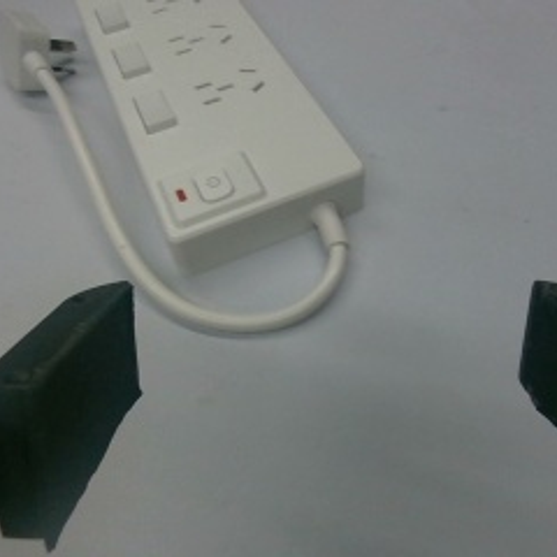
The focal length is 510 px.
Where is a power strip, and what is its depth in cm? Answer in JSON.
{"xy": [247, 158], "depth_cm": 21.2}
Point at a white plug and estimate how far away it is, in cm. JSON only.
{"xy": [24, 38], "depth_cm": 25.9}
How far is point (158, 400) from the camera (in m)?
0.183
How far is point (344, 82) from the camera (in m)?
0.277
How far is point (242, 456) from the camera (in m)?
0.171
